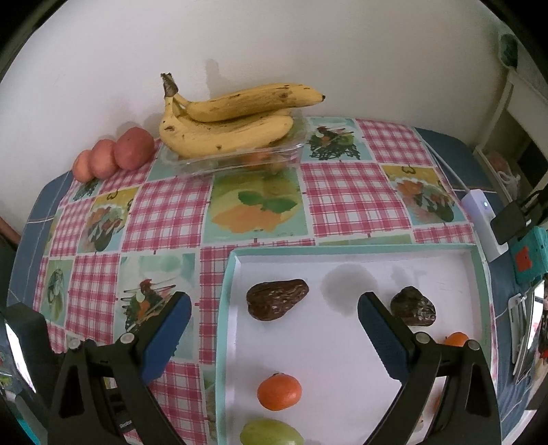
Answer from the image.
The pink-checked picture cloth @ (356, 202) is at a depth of 0.234 meters.
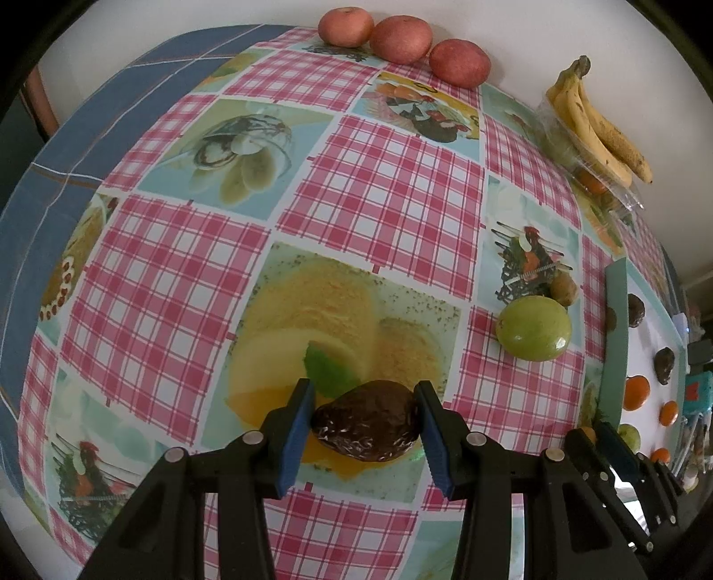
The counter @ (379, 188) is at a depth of 0.164 meters.
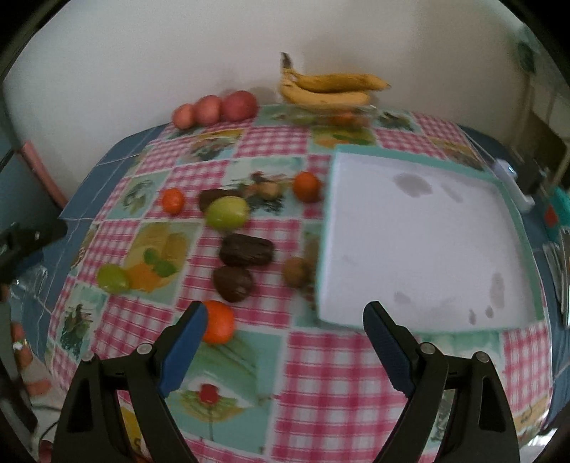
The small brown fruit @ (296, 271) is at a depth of 0.191 meters.
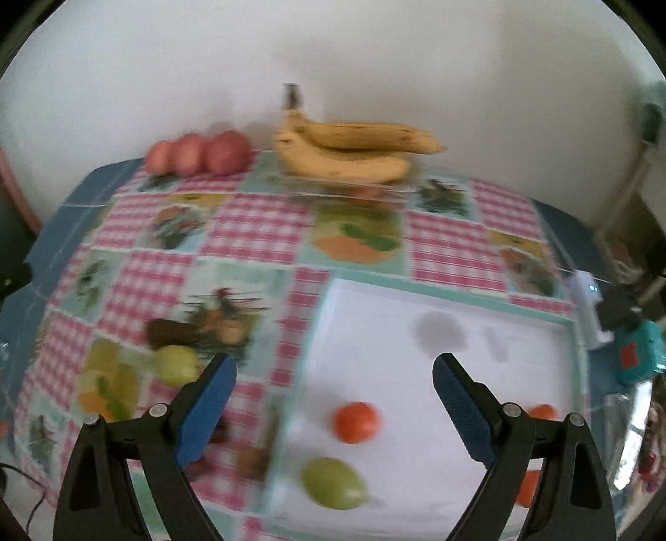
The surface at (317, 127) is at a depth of 0.294 meters.
